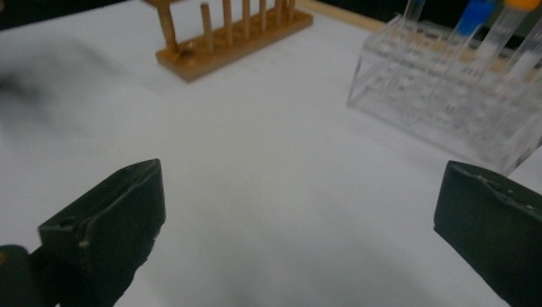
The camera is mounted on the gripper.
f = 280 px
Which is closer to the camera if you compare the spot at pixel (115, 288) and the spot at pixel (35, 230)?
spot at pixel (115, 288)
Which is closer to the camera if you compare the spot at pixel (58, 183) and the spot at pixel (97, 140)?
spot at pixel (58, 183)
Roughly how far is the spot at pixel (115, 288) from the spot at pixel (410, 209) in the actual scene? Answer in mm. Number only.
209
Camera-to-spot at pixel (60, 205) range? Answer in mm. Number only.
210
